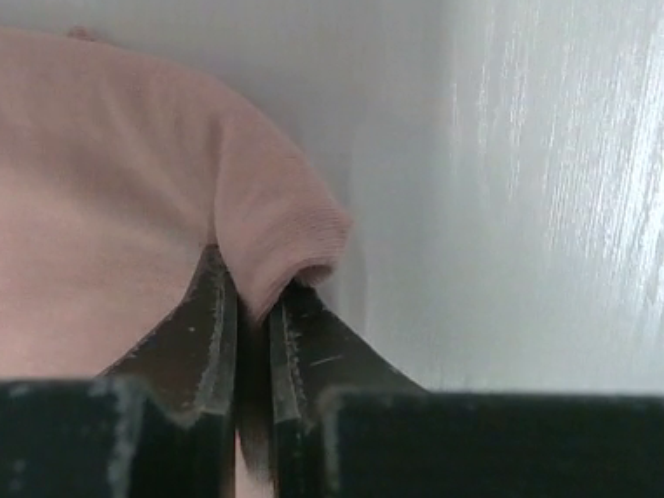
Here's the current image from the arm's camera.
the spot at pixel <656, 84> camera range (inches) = 5.1
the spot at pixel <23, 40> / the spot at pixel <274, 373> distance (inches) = 4.2
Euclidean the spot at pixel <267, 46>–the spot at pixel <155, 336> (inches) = 2.8
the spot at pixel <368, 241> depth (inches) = 6.3
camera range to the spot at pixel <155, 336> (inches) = 3.7
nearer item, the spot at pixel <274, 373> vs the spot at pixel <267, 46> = spot at pixel <274, 373>
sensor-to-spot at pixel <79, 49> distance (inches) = 5.7
